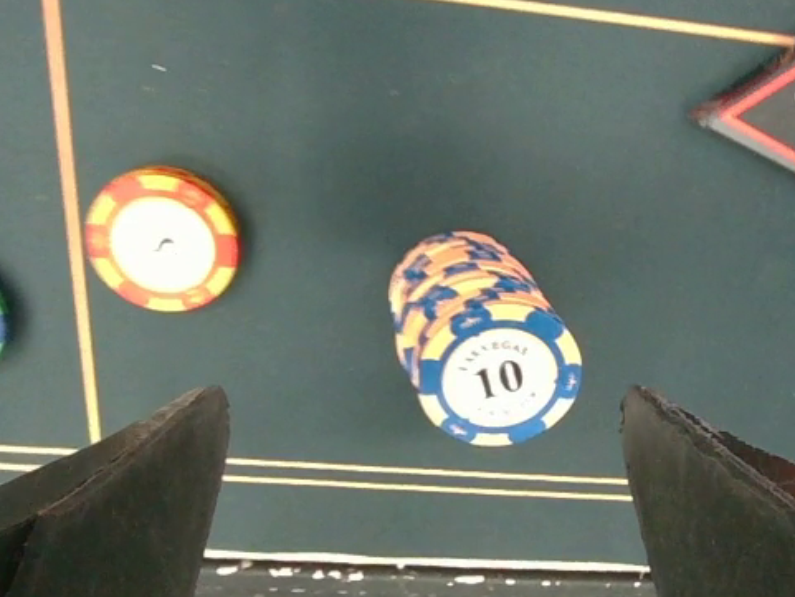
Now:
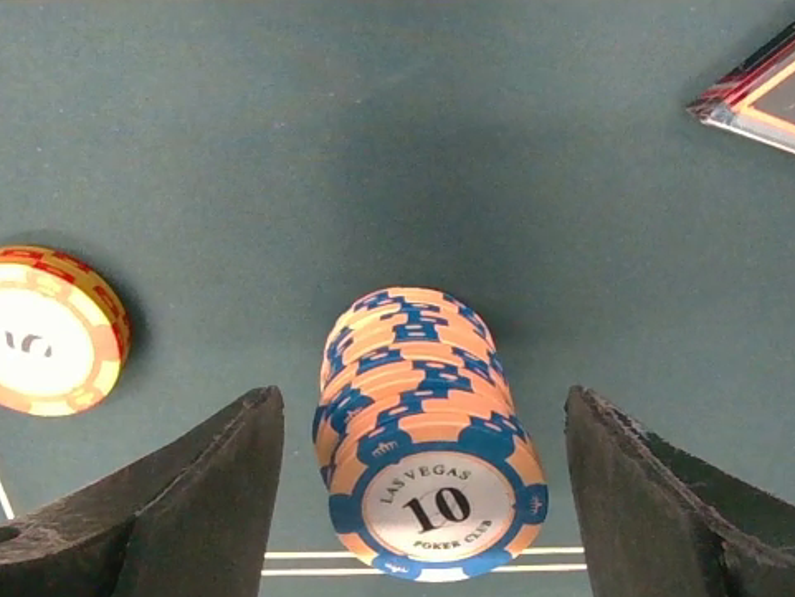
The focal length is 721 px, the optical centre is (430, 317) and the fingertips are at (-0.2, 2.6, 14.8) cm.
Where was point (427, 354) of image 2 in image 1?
[496, 267]
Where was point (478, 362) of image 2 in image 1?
[530, 281]
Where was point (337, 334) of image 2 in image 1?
[413, 261]
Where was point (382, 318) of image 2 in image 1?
[453, 247]
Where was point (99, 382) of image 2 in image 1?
[212, 285]
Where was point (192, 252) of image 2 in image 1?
[303, 185]
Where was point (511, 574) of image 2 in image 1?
[508, 500]
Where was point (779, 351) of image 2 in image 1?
[737, 314]
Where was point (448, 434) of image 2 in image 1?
[518, 315]
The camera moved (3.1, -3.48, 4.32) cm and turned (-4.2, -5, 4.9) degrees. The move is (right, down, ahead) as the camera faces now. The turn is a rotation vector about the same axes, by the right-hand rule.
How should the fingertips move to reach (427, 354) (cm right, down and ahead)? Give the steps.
In image 1: (496, 267)
Lens distortion: small
With the camera's turn undone = (496, 267) rotated by (4.2, 5, -4.9) degrees = (554, 204)
Parallax in y = 204 − 354 = -150 px
Pixels from centre = 204 − 317 = -113 px
Depth = (focal length × move down − pixels from centre × move ahead) ÷ parallax = (721 × (-3.48) − (-113) × 4.32) ÷ (-150) = (-2509.08 − (-488.16)) ÷ (-150) = -2020.92 ÷ (-150) = 13.5 cm
Right of the camera = (x − centre x) × depth ÷ focal length = (427 − 430) × 13.5 ÷ 721 = -0.1 cm
Down from the camera = (y − centre y) × depth ÷ focal length = (354 − 317) × 13.5 ÷ 721 = 0.7 cm
Offset = (right, down, depth) − fingertips = (-0.1, 0.7, 13.5) − (-0.2, 2.6, 14.8) = (0.1, -1.9, -1.3) cm
Between the fingers? no
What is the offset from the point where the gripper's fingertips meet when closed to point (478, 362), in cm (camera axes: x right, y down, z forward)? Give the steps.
In image 1: (530, 281)
Lens distortion: small
With the camera's turn undone = (530, 281) rotated by (4.2, 5, -4.9) degrees = (590, 215)
Parallax in y = 215 − 362 = -147 px
Pixels from centre = 215 − 317 = -102 px
Depth = (focal length × move down − pixels from centre × move ahead) ÷ parallax = (721 × (-3.48) − (-102) × 4.32) ÷ (-147) = (-2509.08 − (-440.64)) ÷ (-147) = -2068.44 ÷ (-147) = 14.1 cm
Right of the camera = (x − centre x) × depth ÷ focal length = (478 − 430) × 14.1 ÷ 721 = 0.9 cm
Down from the camera = (y − centre y) × depth ÷ focal length = (362 − 317) × 14.1 ÷ 721 = 0.9 cm
Offset = (right, down, depth) − fingertips = (0.9, 0.9, 14.1) − (-0.2, 2.6, 14.8) = (1.1, -1.7, -0.7) cm
Between the fingers? maybe
